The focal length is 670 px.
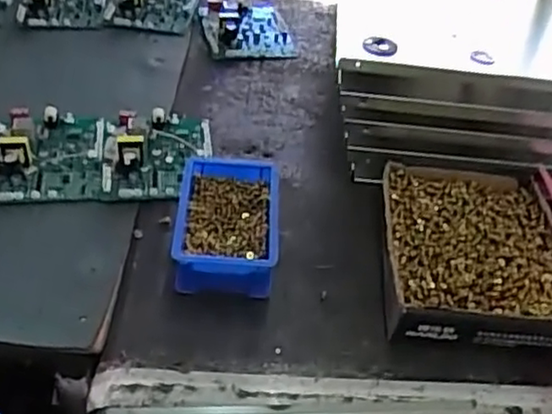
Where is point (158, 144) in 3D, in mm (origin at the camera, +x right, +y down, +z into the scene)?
(-138, -74, 792)

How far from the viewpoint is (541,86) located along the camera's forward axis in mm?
717

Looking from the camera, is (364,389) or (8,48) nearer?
(364,389)

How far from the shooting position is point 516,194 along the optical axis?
0.723 meters

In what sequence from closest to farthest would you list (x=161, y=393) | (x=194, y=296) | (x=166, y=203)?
(x=161, y=393), (x=194, y=296), (x=166, y=203)

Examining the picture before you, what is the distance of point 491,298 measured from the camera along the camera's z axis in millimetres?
626

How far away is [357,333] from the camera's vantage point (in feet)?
2.049

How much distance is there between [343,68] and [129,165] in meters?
0.257

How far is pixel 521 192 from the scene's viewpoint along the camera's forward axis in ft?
2.391

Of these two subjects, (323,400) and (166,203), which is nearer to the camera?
(323,400)

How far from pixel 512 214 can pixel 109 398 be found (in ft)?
1.437

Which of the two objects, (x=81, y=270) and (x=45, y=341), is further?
(x=81, y=270)

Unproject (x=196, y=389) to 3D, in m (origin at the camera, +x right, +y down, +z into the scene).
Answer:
(-0.067, 0.155, 0.572)

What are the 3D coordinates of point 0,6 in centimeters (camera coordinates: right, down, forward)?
(-43.3, -31.6, 105.7)

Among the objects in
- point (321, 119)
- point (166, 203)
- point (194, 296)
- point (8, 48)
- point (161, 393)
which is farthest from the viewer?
point (8, 48)

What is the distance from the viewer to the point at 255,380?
0.585 metres

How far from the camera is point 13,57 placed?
39.26 inches

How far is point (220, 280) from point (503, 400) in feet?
0.898

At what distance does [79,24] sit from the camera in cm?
102.4

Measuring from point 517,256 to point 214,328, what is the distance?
0.303m

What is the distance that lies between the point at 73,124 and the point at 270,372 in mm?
406

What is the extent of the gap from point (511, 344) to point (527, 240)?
12.0 centimetres

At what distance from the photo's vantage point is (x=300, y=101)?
2.869 feet
